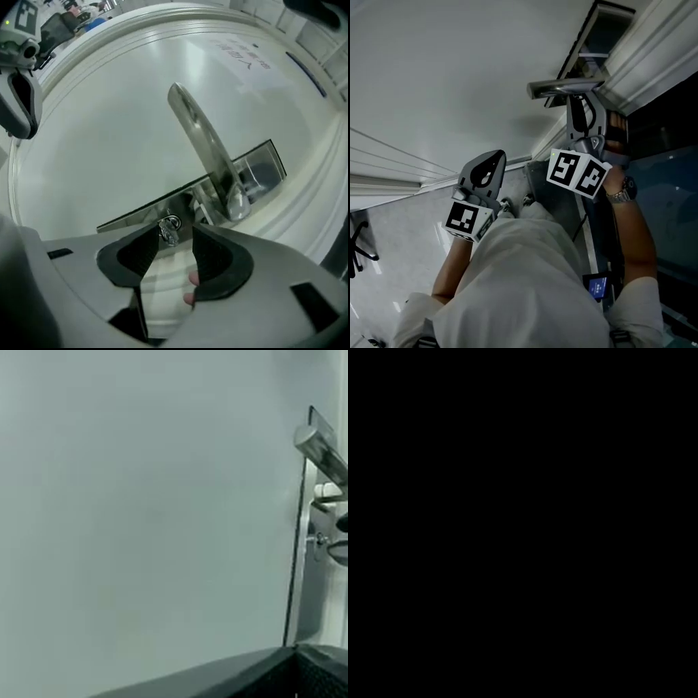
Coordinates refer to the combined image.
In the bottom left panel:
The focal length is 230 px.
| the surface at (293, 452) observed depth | 0.251m. |
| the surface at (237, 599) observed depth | 0.203m. |
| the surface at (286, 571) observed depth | 0.233m. |
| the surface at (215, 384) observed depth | 0.206m. |
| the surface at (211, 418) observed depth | 0.203m. |
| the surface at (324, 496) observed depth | 0.243m. |
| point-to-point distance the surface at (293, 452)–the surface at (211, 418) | 0.119m. |
